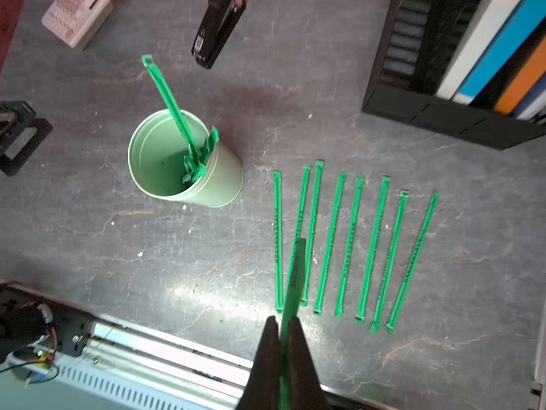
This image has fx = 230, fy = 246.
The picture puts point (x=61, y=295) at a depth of 46.4 cm.
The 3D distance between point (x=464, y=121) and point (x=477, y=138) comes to 5.8 cm.
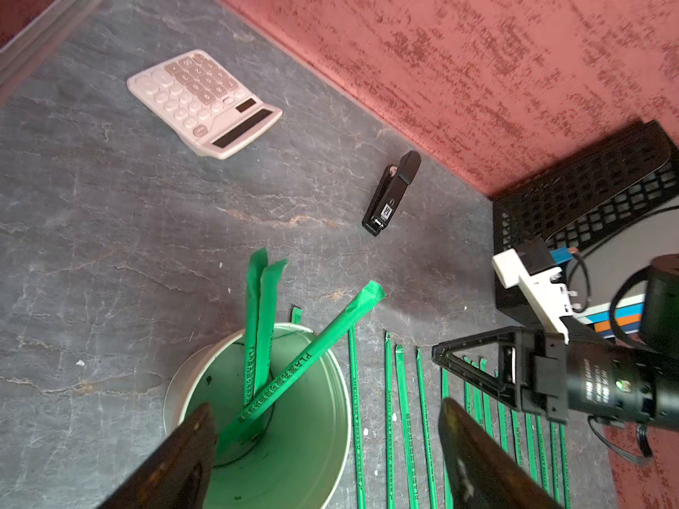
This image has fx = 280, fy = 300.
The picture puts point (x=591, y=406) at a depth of 23.9 cm.
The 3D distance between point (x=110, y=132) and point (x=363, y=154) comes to 36.0 cm.
